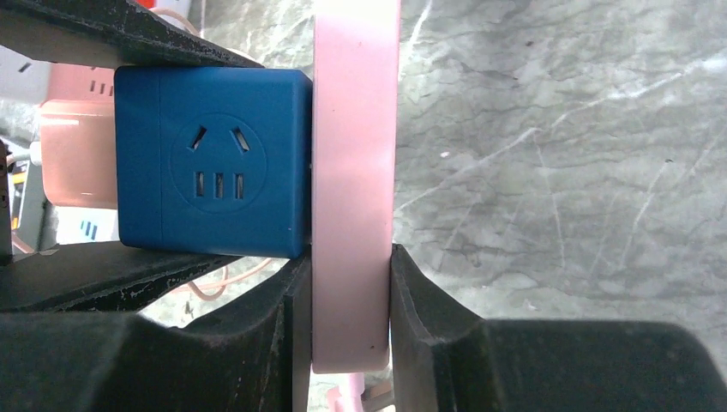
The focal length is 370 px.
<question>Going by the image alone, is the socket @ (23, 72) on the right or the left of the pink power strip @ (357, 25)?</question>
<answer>Left</answer>
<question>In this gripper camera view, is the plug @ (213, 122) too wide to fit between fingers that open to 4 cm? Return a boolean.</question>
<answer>True</answer>
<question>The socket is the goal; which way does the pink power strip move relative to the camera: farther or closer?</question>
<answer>Farther</answer>
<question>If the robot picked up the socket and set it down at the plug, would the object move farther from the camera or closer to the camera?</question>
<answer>Closer</answer>
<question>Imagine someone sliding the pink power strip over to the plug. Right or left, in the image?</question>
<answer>Left</answer>
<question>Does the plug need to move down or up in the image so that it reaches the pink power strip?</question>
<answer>Up</answer>
